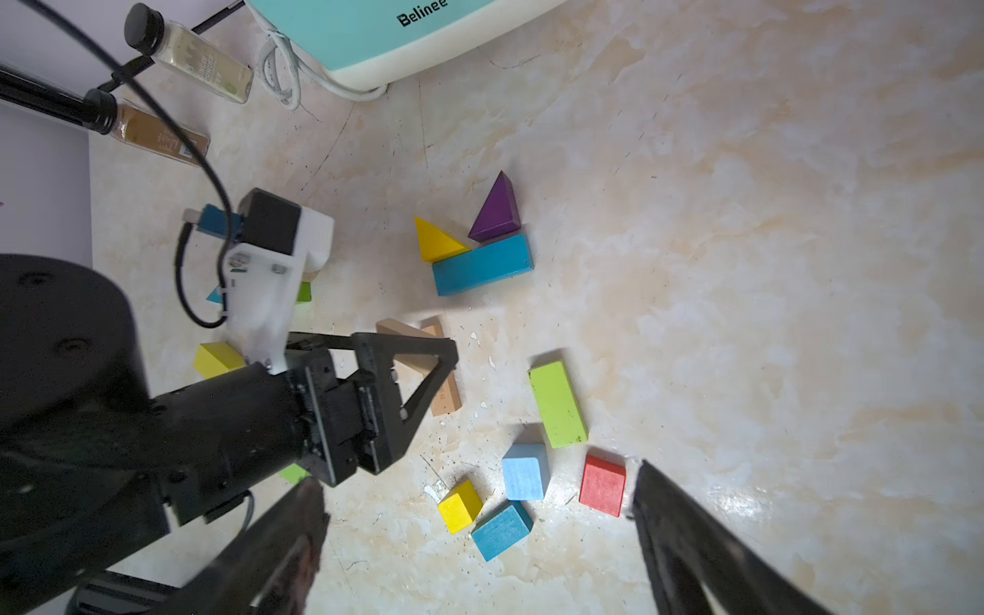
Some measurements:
[INFO] the teal bar at (504, 259) left/right of gripper: Right
[INFO] the light blue cube at (524, 462) left/right of gripper: Right
[INFO] the green bar at (548, 378) left/right of gripper: Right
[INFO] the yellow cube at (459, 509) left/right of gripper: Left
